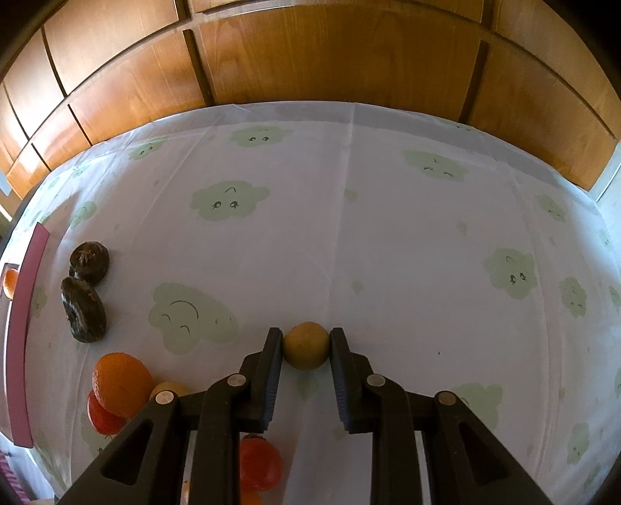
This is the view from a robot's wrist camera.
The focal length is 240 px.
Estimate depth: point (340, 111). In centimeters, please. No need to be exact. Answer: Relative to the camera, point (340, 111) sits at a depth of 23 cm.
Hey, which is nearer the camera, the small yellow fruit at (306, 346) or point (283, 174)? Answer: The nearer to the camera, of the small yellow fruit at (306, 346) and point (283, 174), is the small yellow fruit at (306, 346).
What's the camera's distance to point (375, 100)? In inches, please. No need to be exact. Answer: Seen from the camera, point (375, 100) lies at a depth of 10 in.
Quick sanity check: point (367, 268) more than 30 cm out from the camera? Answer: no
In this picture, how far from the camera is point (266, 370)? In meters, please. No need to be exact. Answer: Point (266, 370) is at a depth of 0.08 m.
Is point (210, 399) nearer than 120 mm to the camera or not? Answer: yes
